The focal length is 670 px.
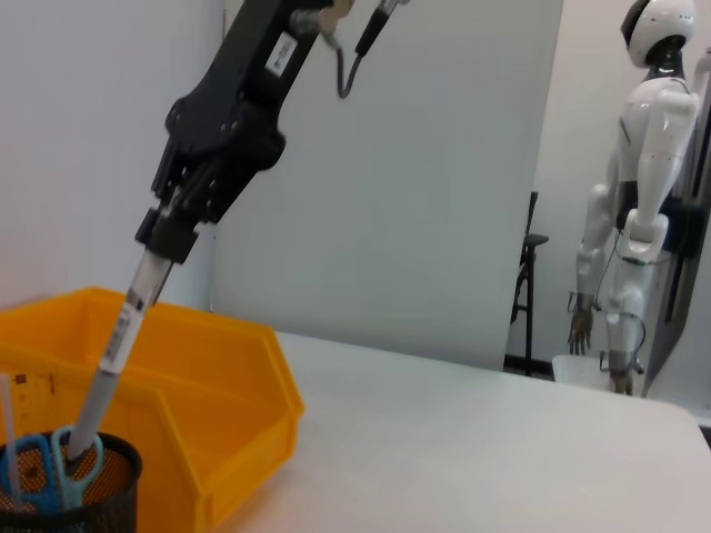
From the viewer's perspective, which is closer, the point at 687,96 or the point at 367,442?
the point at 367,442

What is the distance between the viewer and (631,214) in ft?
5.864

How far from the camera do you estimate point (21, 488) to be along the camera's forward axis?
0.363 meters

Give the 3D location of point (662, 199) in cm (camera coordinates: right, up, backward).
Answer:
(79.8, 17.8, -173.4)

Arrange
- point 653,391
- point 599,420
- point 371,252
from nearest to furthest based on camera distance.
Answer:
1. point 599,420
2. point 371,252
3. point 653,391

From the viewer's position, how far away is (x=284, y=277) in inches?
34.77

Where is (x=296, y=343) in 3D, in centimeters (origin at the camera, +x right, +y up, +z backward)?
(-6.5, -9.4, -84.7)

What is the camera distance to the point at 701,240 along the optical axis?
183.7 centimetres

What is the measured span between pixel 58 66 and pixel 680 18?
5.890 feet

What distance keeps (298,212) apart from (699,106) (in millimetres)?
1304

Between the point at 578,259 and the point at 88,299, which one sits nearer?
the point at 88,299

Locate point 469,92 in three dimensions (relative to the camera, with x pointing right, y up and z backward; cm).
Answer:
(13.8, 20.2, -77.5)

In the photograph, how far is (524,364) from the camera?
268.9 centimetres

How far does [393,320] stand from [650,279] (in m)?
1.175

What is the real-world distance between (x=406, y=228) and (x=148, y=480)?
0.483 metres

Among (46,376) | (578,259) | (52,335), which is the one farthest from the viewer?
(578,259)

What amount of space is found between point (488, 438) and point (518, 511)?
0.384 feet

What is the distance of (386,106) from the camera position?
2.636ft

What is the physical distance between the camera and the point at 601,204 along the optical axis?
7.212 feet

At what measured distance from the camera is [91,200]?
620 millimetres

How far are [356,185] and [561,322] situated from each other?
6.648 feet

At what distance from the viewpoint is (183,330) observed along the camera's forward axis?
554 millimetres

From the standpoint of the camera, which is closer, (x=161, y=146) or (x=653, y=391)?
(x=161, y=146)
